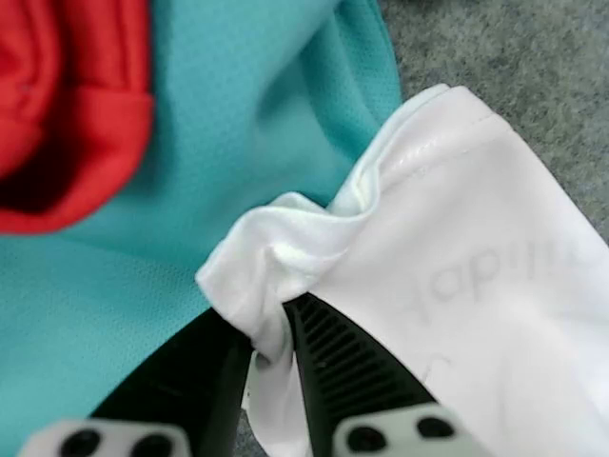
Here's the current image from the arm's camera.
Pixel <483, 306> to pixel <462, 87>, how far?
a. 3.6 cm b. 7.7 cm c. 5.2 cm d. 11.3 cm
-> b.
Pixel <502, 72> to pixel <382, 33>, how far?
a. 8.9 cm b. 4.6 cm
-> b.
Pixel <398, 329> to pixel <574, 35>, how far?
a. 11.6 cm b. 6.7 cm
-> a.
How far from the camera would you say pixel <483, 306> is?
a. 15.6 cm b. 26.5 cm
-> a.
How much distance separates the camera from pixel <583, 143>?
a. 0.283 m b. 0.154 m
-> b.
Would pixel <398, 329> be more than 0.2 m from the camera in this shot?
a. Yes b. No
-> b.
